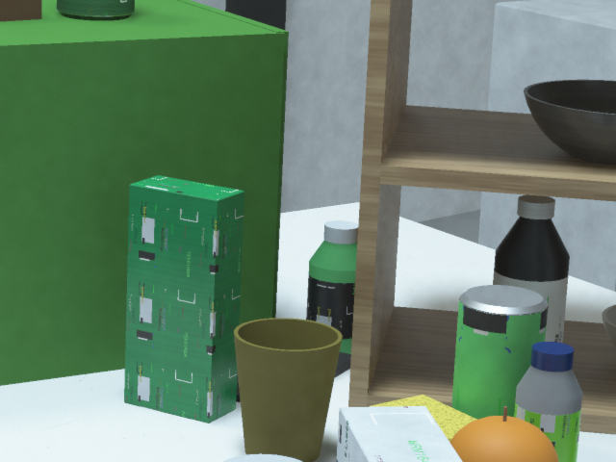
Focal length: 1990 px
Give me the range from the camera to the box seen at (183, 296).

about 1.52 m

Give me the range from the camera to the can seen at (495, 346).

about 1.46 m

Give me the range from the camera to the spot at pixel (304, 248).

about 2.05 m

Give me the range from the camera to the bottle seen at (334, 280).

about 1.70 m

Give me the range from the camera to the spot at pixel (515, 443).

about 1.33 m

